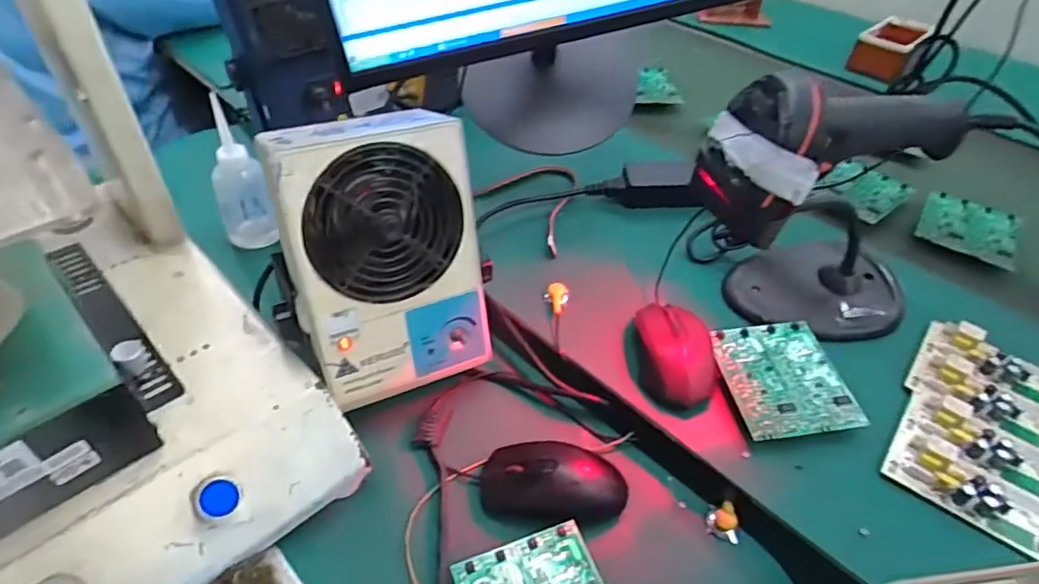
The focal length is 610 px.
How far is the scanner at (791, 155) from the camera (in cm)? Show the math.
Opposite edges: (721, 222), (957, 103)
True span ≈ 18.2 cm
Span in pixels = √((957 − 721)² + (222 − 103)²) = 264 px
Depth = focal length × true span / span in pixels = 610 × 18.2 / 264 = 42.1 cm
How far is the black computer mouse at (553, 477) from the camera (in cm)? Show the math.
Opposite edges: (478, 476), (627, 486)
True span ≈ 11.9 cm
Span in pixels = √((627 − 478)² + (486 − 476)²) = 149 px
Depth = focal length × true span / span in pixels = 610 × 11.9 / 149 = 48.7 cm
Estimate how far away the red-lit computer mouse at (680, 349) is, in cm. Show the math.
Opposite edges: (675, 305), (675, 408)
True span ≈ 9.0 cm
Span in pixels = 408 − 305 = 103 px
Depth = focal length × true span / span in pixels = 610 × 9.0 / 103 = 53.3 cm
